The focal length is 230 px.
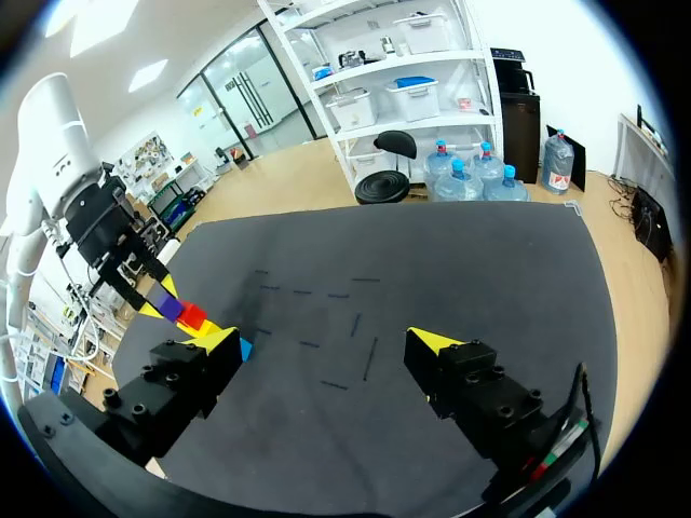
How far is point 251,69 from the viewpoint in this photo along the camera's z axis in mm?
2552

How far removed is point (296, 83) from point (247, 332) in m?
3.541

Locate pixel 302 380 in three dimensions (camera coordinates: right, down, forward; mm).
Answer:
(-36, 171, 265)

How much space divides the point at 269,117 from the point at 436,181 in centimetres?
332.4

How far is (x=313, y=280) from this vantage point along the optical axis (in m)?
0.381

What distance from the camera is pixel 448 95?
3.948 ft

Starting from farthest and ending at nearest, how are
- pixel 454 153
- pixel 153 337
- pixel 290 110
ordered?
pixel 290 110
pixel 454 153
pixel 153 337

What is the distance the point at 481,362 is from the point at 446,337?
0.669 feet

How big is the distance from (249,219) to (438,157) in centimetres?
108.2

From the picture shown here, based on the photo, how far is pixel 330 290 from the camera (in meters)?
0.352

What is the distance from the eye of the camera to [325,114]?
4.369 feet

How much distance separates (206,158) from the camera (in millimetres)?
3978

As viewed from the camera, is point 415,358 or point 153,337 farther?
point 153,337

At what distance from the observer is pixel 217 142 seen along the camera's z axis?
3924 millimetres

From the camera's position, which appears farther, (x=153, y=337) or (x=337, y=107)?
(x=337, y=107)

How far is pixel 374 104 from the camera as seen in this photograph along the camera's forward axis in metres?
1.323

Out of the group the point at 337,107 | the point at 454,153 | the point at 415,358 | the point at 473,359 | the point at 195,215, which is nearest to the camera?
the point at 473,359

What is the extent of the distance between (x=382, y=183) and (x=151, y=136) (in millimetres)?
4129

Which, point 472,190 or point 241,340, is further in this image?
point 472,190

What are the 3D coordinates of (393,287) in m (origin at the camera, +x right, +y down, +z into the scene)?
(0.090, 0.052, 0.313)

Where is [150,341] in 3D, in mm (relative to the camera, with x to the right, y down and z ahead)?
(-490, 248, 443)

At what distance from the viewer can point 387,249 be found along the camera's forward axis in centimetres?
36.5

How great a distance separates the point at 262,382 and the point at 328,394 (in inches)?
4.11
